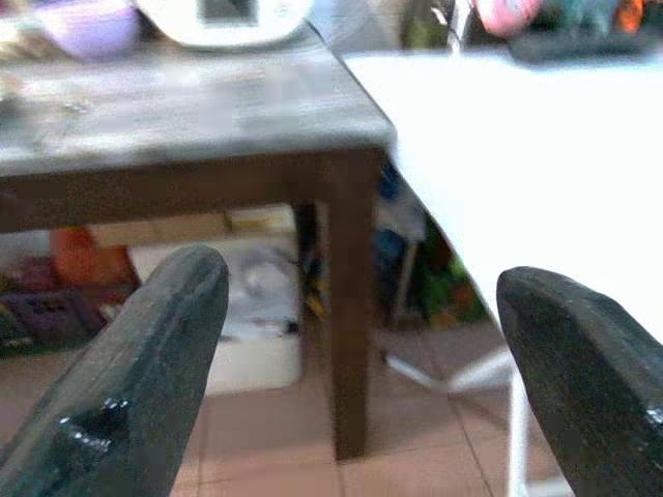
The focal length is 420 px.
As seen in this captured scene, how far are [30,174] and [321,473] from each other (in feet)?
2.381

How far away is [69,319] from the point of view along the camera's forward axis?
1.060 meters

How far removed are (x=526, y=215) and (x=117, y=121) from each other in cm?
40.6

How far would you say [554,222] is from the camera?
25.0 cm

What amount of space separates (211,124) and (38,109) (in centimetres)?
23.2

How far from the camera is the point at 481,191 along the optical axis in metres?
0.282

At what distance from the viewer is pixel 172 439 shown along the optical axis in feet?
0.234

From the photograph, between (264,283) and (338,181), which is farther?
(264,283)

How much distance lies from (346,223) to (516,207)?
0.244m

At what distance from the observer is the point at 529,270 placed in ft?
0.310

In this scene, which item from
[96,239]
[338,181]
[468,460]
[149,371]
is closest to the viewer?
[149,371]

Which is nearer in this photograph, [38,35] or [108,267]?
[38,35]

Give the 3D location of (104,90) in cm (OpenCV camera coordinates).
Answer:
(-29.7, -20.5, 53.5)

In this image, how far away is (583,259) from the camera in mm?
220

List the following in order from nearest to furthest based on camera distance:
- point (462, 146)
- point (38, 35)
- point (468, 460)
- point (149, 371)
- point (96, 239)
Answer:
point (149, 371)
point (462, 146)
point (38, 35)
point (468, 460)
point (96, 239)

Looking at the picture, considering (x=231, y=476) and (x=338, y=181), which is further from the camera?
(x=231, y=476)

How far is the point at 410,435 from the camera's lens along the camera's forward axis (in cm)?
84.7

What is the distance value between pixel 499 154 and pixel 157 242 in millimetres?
833

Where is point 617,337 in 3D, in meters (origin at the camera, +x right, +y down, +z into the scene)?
(0.046, 0.014, 0.066)

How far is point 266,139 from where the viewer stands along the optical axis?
39.0 cm

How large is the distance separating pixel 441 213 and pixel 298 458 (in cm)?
71.8

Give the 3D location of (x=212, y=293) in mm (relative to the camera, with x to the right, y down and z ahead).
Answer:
(-26, 10, 89)

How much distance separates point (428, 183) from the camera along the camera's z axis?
0.336 meters
